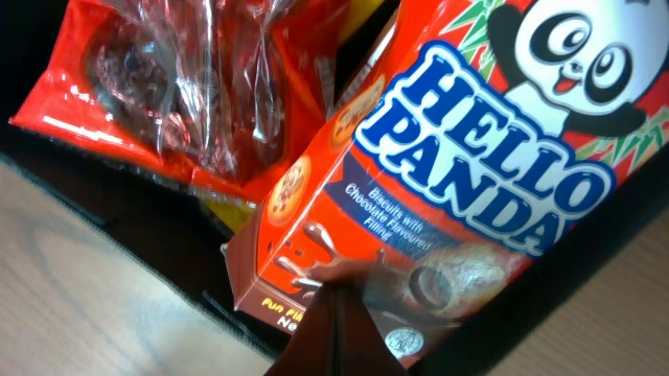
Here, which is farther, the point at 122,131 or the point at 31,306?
the point at 31,306

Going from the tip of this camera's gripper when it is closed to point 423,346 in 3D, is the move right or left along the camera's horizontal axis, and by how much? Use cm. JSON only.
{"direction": "right", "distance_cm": 2.7}

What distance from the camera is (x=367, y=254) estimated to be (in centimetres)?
8.7

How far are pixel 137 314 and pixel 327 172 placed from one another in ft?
0.668

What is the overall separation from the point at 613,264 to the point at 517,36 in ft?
0.451

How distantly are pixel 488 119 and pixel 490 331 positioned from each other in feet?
0.209

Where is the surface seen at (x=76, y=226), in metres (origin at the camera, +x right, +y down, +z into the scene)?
(-0.161, 0.025, 0.212)

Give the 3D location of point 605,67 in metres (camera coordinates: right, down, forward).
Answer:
(0.057, -0.025, 0.069)

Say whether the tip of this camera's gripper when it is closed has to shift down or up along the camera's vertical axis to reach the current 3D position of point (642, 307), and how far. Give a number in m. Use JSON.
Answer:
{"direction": "down", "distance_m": 0.020}

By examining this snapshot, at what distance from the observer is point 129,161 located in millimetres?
114

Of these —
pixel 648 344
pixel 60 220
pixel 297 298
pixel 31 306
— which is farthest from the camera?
pixel 31 306

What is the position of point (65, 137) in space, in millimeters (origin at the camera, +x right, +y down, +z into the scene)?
(-88, -16, 111)

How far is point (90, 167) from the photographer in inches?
4.73

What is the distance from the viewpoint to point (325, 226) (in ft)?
0.280

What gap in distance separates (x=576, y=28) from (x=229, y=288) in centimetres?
11.6

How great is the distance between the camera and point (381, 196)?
8.2 centimetres

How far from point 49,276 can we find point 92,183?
0.549 feet

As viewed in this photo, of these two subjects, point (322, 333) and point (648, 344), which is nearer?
point (322, 333)

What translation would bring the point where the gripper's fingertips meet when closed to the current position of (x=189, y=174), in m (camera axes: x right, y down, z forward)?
(-0.047, -0.039, 0.017)

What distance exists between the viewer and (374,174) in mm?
80

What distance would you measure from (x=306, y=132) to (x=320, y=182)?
0.033 metres

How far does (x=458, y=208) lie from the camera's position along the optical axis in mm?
80

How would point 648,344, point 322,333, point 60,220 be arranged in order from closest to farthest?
point 322,333
point 648,344
point 60,220

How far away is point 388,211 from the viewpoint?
3.25 inches

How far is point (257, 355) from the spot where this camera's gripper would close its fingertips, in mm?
137

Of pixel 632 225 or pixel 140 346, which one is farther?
pixel 140 346

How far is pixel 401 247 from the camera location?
8.5 centimetres
